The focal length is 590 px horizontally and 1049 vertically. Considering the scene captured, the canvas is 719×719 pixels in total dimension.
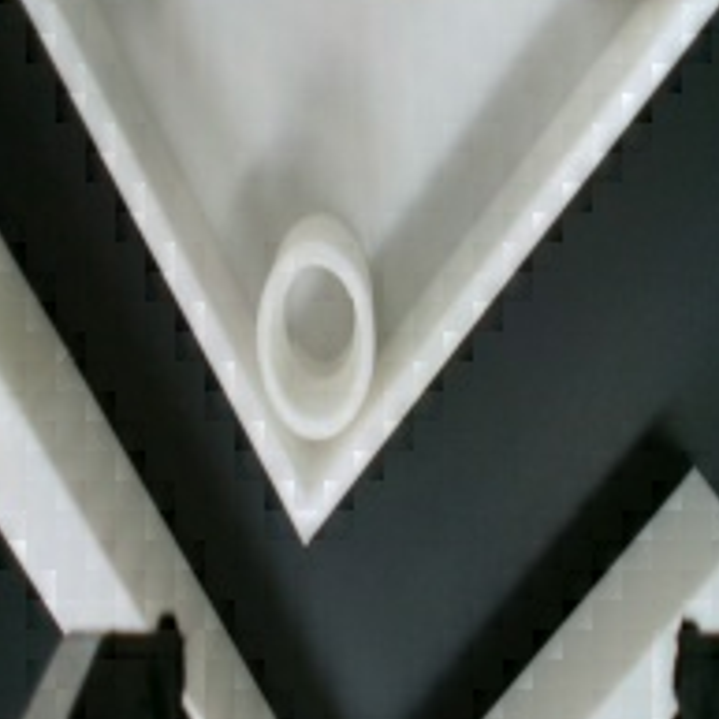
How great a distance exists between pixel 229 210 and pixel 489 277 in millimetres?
81

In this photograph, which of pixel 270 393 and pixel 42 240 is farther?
pixel 42 240

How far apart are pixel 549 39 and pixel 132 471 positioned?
0.497 feet

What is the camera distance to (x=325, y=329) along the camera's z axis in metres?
0.190

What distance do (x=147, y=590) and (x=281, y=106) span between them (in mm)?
91

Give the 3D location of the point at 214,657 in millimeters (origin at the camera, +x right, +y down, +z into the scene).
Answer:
(-46, 53, 190)

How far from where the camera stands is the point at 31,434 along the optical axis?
169 millimetres

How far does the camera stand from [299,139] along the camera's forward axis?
0.180 metres

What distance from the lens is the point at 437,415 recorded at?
7.71 inches

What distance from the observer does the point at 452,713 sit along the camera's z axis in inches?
8.48

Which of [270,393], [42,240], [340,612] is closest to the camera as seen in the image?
[270,393]

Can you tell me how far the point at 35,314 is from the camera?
0.187 metres

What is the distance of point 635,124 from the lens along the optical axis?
181 millimetres

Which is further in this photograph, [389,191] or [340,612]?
[340,612]

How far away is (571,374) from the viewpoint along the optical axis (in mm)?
194

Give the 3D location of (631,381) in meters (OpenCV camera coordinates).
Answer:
(0.092, 0.004, 0.195)

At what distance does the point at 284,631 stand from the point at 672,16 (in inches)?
6.34

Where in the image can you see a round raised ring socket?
(314, 329)
